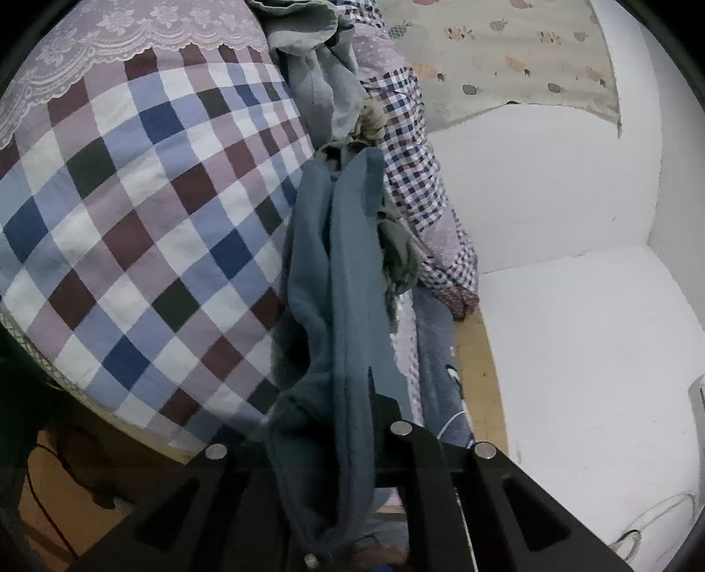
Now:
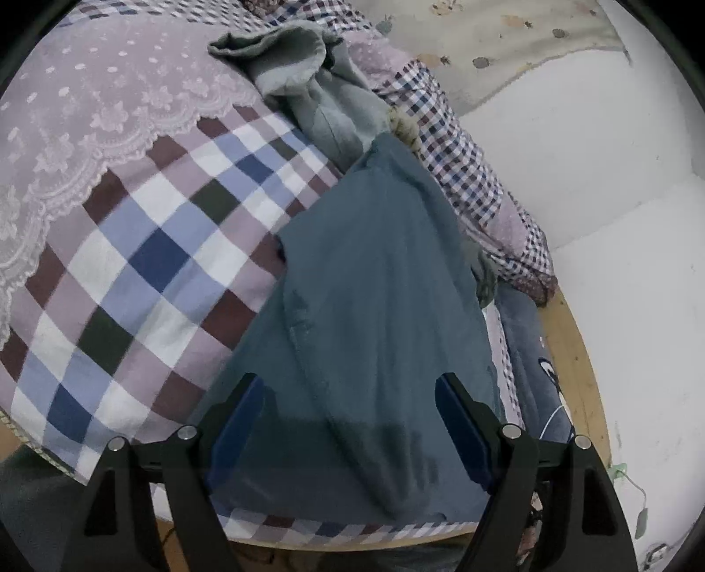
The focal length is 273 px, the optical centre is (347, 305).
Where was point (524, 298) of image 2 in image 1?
[442, 307]
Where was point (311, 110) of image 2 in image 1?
[303, 72]
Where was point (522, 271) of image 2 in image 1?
[446, 282]
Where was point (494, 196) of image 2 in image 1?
[437, 206]
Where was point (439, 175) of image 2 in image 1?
[390, 173]
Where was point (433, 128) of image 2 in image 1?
[400, 130]
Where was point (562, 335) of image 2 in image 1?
[473, 351]
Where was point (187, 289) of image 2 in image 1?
[173, 151]
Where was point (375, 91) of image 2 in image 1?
[360, 82]
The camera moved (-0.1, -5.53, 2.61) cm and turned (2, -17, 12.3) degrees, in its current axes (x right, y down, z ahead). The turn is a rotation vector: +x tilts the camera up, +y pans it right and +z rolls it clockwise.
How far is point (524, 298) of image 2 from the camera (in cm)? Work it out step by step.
Match in image 1: (442, 307)
Lens distortion: too large to triangulate
Depth by eye ≈ 113.0 cm
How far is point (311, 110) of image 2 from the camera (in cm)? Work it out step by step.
Match in image 1: (303, 72)
Lens distortion: too large to triangulate
Depth by eye ≈ 21.8 cm
